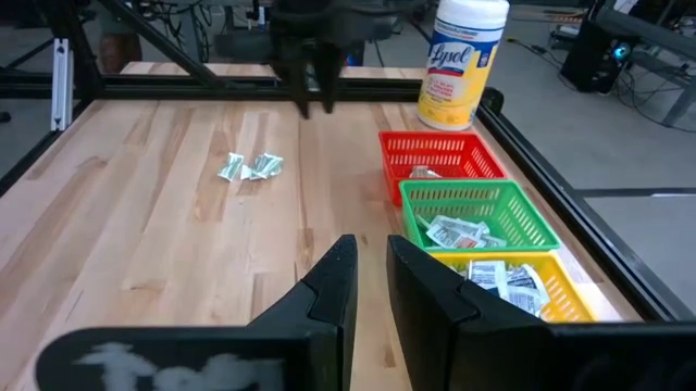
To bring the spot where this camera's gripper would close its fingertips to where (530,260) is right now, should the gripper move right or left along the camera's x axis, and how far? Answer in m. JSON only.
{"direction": "right", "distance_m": 0.172}

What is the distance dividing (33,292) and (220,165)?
25.5 centimetres

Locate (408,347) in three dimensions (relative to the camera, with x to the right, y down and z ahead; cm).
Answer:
(1.5, 3.6, 8.5)

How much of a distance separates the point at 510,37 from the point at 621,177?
267.7 centimetres

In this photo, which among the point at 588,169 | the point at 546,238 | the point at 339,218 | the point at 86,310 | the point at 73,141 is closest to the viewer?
the point at 86,310

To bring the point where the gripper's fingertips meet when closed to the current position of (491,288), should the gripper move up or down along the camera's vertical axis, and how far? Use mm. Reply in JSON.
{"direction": "down", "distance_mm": 66}

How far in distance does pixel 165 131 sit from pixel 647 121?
3.62 meters

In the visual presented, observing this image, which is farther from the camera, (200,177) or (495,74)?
(495,74)

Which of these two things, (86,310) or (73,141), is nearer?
(86,310)

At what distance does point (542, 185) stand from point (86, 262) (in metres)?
0.59

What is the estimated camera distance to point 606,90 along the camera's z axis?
3240 millimetres

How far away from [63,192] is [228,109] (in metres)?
0.29

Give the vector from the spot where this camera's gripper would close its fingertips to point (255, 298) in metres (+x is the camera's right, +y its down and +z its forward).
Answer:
(-0.104, 0.084, 0.247)

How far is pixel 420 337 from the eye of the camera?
0.248ft

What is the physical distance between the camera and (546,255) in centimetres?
35.3

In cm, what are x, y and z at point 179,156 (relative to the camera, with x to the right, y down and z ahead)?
(-25.0, -5.9, 52.7)

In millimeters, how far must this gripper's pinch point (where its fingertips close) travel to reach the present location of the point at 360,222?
344

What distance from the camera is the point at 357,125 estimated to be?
64.2cm

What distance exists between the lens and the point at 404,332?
0.285 feet

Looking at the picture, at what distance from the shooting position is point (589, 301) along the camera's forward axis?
38.4cm

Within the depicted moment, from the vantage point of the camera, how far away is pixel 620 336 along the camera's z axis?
0.04 metres

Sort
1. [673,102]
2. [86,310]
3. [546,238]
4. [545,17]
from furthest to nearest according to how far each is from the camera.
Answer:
[545,17]
[673,102]
[546,238]
[86,310]

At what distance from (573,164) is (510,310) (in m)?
2.66

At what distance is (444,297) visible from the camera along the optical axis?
6.7 centimetres

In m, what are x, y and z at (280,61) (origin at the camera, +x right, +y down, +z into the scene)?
(-0.063, -0.126, 0.330)

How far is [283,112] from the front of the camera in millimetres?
657
